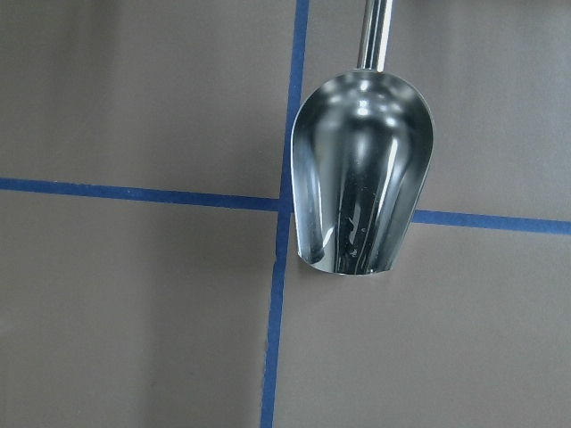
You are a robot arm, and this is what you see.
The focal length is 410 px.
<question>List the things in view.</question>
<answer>A metal scoop and blue lines on a flat surface are in view.</answer>
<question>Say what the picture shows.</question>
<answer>A shiny metal scoop lies on a grey-brown surface marked with blue lines, with its handle pointing toward the top of the picture.</answer>
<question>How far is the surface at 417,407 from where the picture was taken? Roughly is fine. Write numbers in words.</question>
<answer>thirty-two centimetres</answer>
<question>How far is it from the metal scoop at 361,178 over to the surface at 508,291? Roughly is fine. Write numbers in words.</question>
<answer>fifteen centimetres</answer>
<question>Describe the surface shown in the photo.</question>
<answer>It is a plain grey-brown surface divided by crossing blue lines.</answer>
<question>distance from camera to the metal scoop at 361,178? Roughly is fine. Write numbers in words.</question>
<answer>twenty-nine centimetres</answer>
